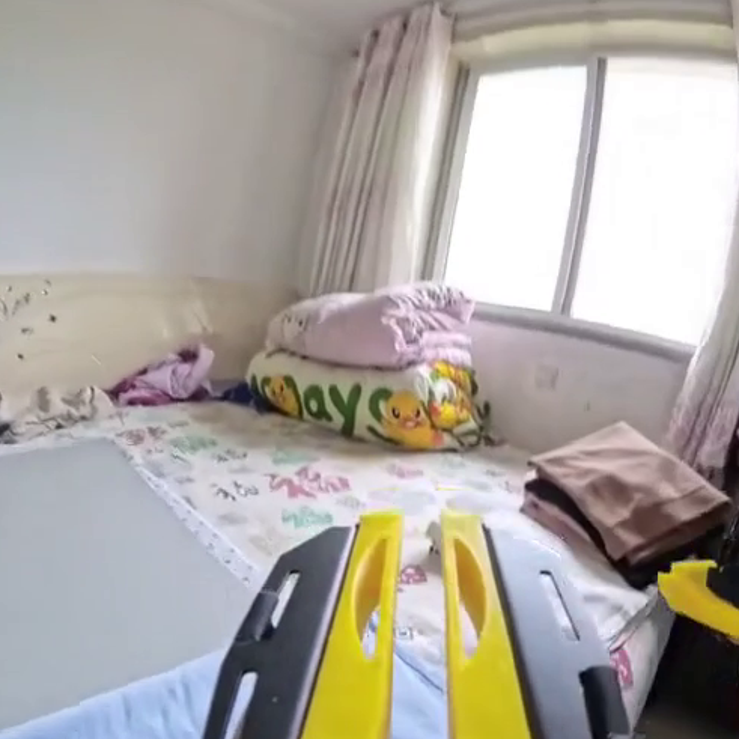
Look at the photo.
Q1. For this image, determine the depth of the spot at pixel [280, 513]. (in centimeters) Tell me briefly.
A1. The distance between the lens and the spot at pixel [280, 513] is 96.1 centimeters.

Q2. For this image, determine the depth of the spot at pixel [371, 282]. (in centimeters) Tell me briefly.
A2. The distance between the lens and the spot at pixel [371, 282] is 250.5 centimeters.

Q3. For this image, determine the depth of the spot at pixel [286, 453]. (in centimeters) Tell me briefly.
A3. The distance between the lens and the spot at pixel [286, 453] is 147.0 centimeters.

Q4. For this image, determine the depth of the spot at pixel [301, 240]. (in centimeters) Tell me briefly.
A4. The distance between the lens and the spot at pixel [301, 240] is 314.6 centimeters.

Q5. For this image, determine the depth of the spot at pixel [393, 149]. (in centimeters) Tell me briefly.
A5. The distance between the lens and the spot at pixel [393, 149] is 242.6 centimeters.

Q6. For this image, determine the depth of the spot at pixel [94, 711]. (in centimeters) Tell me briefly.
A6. The distance between the lens and the spot at pixel [94, 711] is 28.7 centimeters.

